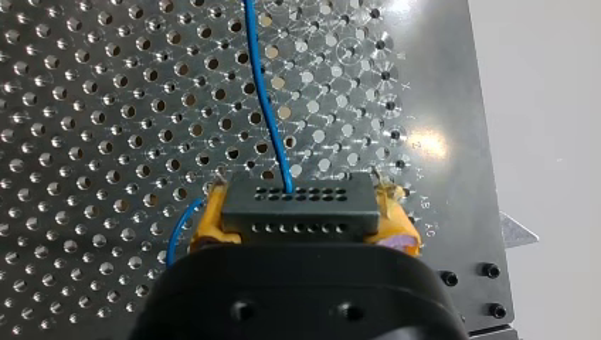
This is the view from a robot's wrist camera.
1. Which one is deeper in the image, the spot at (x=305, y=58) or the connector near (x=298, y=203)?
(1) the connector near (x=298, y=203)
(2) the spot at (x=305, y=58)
2
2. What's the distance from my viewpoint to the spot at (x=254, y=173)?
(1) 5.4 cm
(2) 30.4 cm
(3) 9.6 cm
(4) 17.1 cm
2
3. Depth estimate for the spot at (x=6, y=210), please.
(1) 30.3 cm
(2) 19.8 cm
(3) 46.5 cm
1
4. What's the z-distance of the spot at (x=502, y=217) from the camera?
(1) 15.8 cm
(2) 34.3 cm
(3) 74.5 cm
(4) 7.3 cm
2
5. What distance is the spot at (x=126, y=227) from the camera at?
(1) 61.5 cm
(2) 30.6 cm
2
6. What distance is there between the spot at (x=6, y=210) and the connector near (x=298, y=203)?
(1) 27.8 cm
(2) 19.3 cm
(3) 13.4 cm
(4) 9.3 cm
1
